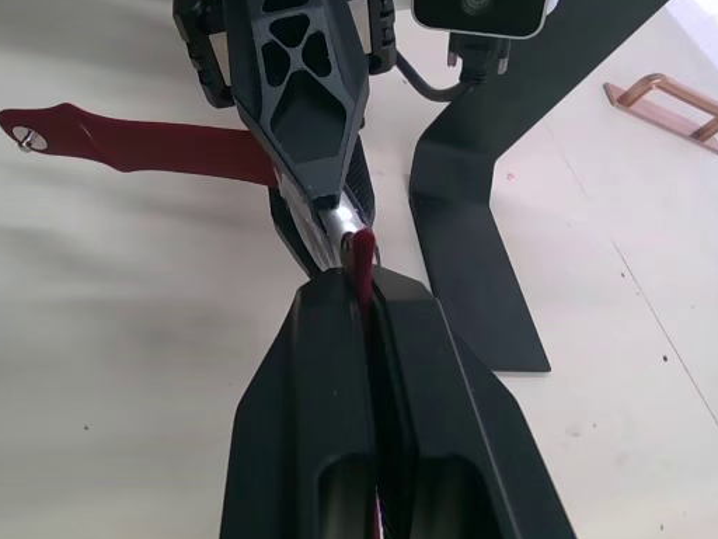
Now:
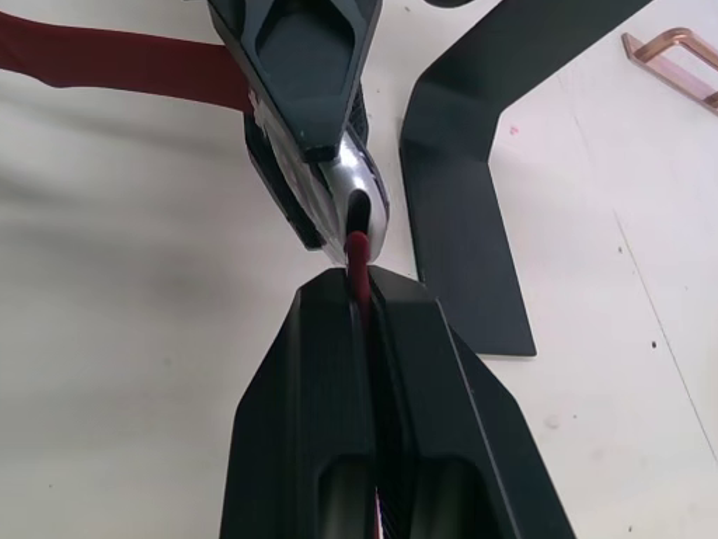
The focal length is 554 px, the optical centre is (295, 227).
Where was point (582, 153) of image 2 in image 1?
[576, 192]
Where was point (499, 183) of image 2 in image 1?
[502, 223]
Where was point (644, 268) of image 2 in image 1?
[647, 290]
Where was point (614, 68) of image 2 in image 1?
[599, 114]
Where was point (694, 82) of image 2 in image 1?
[679, 119]
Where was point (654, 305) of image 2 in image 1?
[661, 323]
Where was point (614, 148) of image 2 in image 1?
[607, 184]
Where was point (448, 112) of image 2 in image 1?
[448, 166]
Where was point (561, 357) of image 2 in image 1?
[575, 372]
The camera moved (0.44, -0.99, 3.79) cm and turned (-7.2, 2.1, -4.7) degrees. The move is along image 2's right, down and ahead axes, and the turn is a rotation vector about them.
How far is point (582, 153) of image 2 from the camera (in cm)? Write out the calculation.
Same point in image 1: (576, 192)
Lens distortion: small
With the camera's turn undone = (576, 192) rotated by (7.2, -2.1, 4.7) degrees = (559, 145)
Parallax in x = 559 - 582 = -23 px
Pixels from centre = 559 - 295 = 264 px
Depth = (focal length * move right - pixels from centre * move ahead) / parallax = (554 * 0.44 - 264 * 3.79) / (-23) = (243.76 - 1000.56) / (-23) = -756.8 / (-23) = 32.9 cm
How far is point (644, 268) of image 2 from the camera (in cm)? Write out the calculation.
Same point in image 1: (647, 290)
Lens distortion: small
With the camera's turn undone = (647, 290) rotated by (7.2, -2.1, 4.7) degrees = (613, 246)
Parallax in x = 613 - 644 = -31 px
Pixels from centre = 613 - 295 = 318 px
Depth = (focal length * move right - pixels from centre * move ahead) / parallax = (554 * 0.44 - 318 * 3.79) / (-31) = (243.76 - 1205.22) / (-31) = -961.46 / (-31) = 31.0 cm
